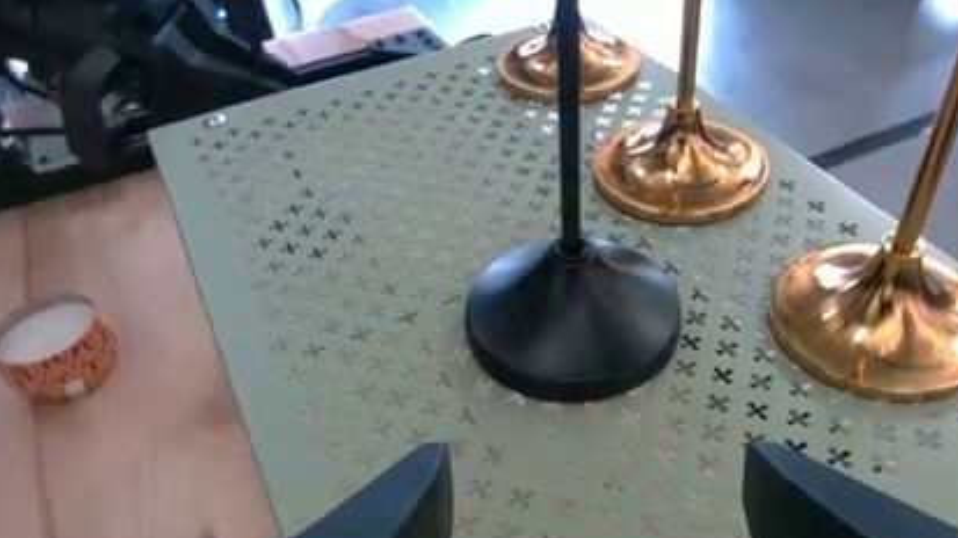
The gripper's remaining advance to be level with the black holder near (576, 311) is 114 mm.
